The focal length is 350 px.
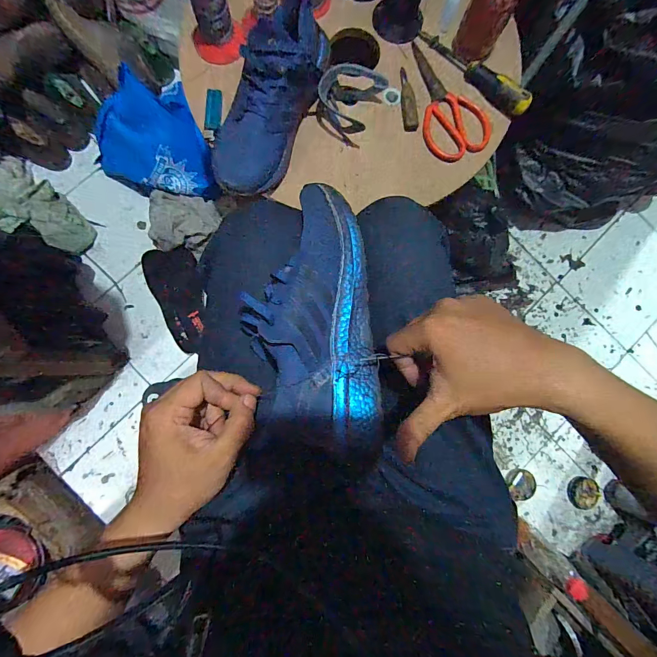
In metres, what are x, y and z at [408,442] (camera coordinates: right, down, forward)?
(0.057, 0.082, 0.251)

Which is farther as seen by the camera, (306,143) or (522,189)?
(522,189)

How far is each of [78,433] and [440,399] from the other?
2.808 feet

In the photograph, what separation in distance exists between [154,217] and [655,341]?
1.296m

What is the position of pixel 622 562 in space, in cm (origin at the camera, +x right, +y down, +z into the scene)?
(66.8, 53.2, 79.7)

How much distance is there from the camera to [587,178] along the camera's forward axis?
0.775 meters

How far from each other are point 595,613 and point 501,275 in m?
0.677

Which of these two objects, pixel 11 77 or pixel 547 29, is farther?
pixel 11 77

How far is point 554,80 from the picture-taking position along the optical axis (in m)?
0.664

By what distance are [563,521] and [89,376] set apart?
3.767ft

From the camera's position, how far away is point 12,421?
2.068 feet

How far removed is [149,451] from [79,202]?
858 millimetres

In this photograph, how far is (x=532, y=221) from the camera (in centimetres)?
90.3

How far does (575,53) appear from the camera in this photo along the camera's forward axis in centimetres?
62.0

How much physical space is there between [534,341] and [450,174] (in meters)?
0.384

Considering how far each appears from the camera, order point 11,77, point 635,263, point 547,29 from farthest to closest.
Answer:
point 635,263, point 11,77, point 547,29

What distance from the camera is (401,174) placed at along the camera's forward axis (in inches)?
21.64

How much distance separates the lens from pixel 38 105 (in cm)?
79.7

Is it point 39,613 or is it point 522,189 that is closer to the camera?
point 39,613

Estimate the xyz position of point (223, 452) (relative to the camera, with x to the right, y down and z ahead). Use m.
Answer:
(-0.087, 0.103, 0.290)

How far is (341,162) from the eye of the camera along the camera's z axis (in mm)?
546

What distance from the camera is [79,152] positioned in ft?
2.888

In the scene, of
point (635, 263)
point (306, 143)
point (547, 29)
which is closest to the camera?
point (306, 143)
